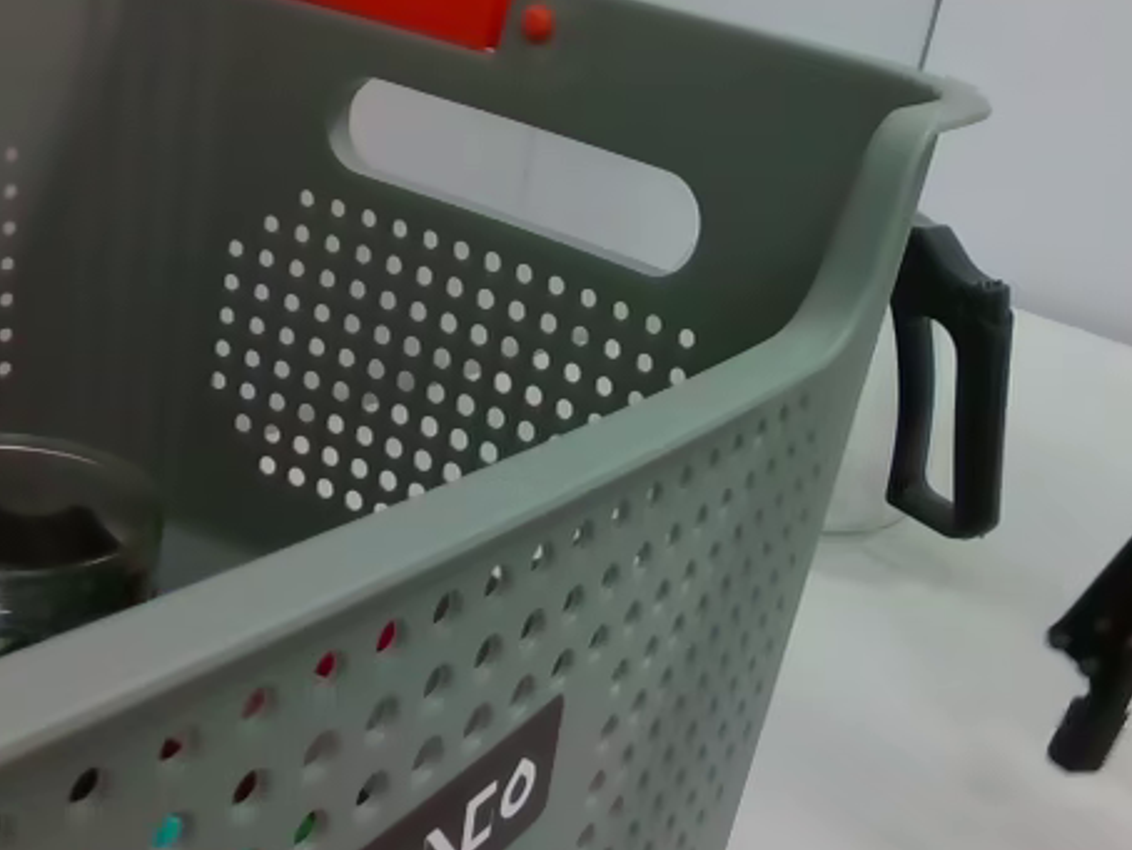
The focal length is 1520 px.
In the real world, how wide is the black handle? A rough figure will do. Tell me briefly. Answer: roughly 4cm
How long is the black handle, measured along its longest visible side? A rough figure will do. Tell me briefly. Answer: It's about 10cm long.
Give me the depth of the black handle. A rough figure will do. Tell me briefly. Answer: About 51cm from the camera.
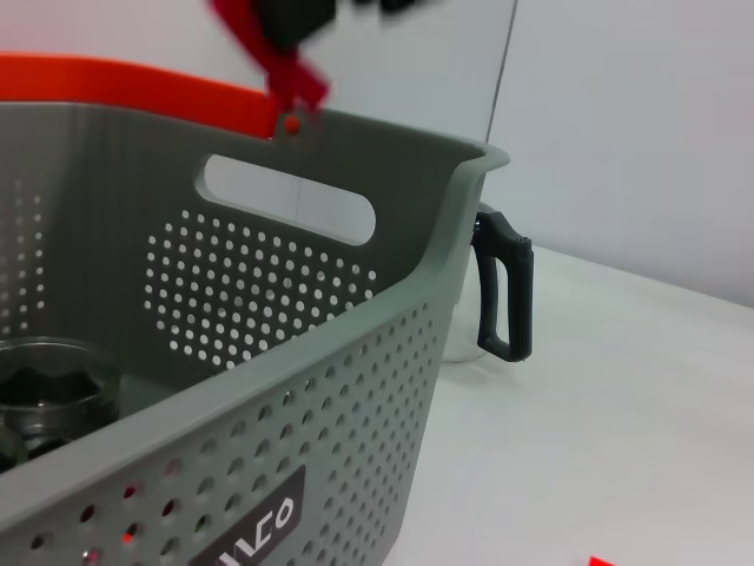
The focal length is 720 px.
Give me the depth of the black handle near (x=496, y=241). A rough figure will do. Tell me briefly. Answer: About 50cm from the camera.
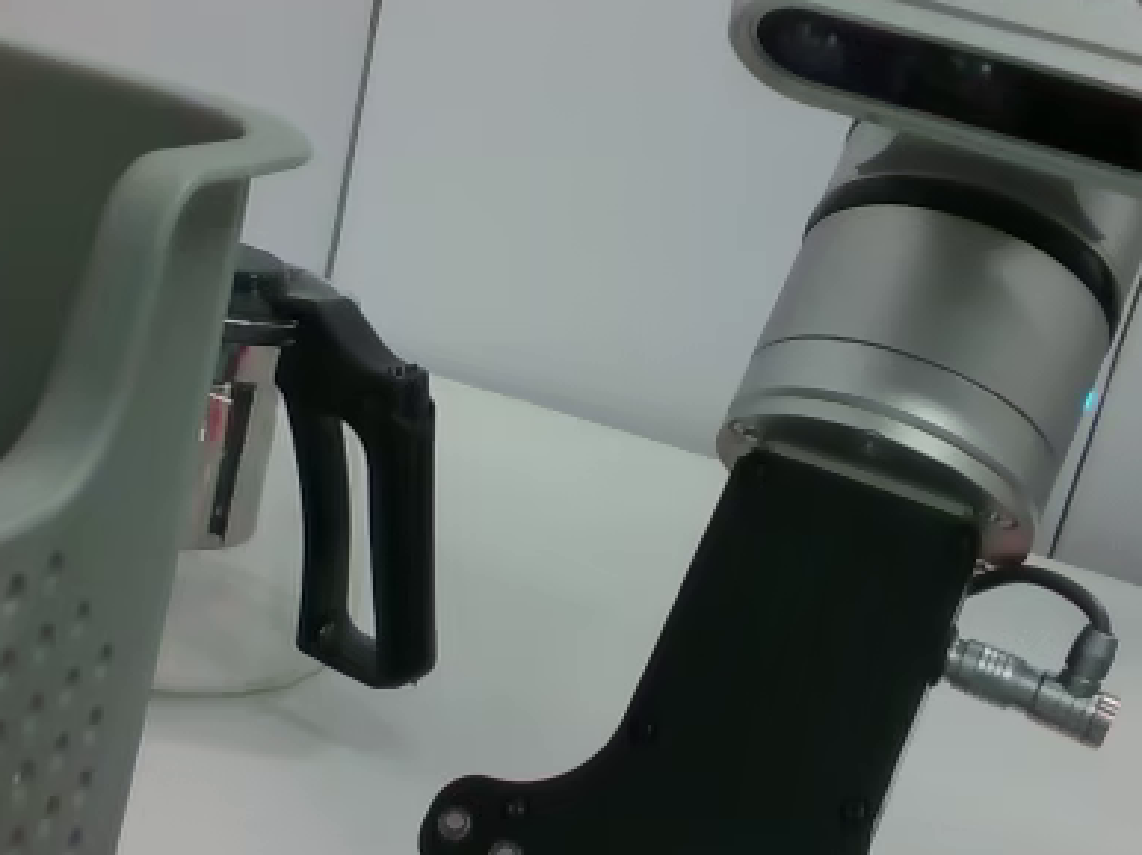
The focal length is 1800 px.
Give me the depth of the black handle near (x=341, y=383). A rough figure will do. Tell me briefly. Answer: About 48cm from the camera.
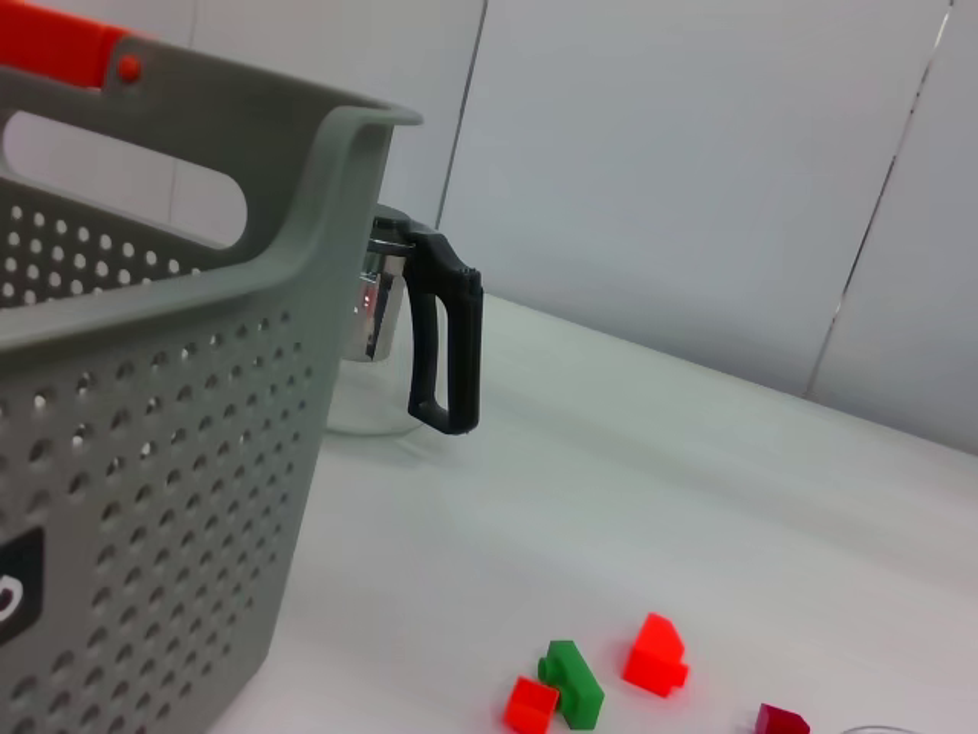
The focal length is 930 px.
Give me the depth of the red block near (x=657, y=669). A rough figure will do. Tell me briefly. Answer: About 36cm from the camera.
